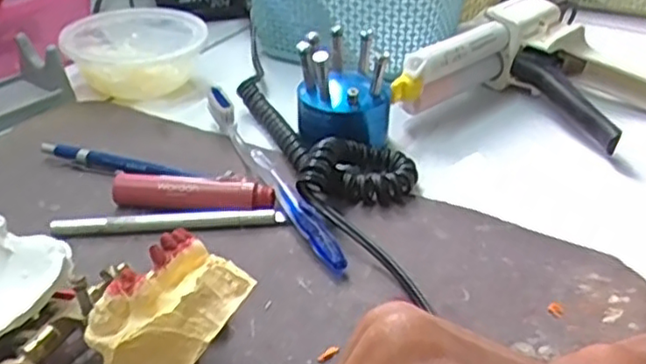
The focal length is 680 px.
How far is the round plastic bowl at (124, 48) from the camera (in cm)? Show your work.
Edge pixels: (58, 37), (207, 37)
True size across the view ~ 11.3 cm
Size in the image = 207 - 58 = 149 px
Depth = focal length * true size / size in the image = 680 * 11.3 / 149 = 51.6 cm
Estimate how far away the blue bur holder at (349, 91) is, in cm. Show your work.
Edge pixels: (340, 26), (341, 137)
True size across the view ~ 7.0 cm
Size in the image = sqrt((341 - 340)**2 + (137 - 26)**2) = 111 px
Depth = focal length * true size / size in the image = 680 * 7.0 / 111 = 42.9 cm
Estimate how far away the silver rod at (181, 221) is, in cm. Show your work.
Edge pixels: (49, 228), (283, 215)
True size across the view ~ 12.3 cm
Size in the image = sqrt((283 - 49)**2 + (228 - 215)**2) = 234 px
Depth = focal length * true size / size in the image = 680 * 12.3 / 234 = 35.7 cm
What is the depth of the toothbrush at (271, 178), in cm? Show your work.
Edge pixels: (207, 92), (345, 272)
True size across the view ~ 13.0 cm
Size in the image = sqrt((345 - 207)**2 + (272 - 92)**2) = 227 px
Depth = focal length * true size / size in the image = 680 * 13.0 / 227 = 38.9 cm
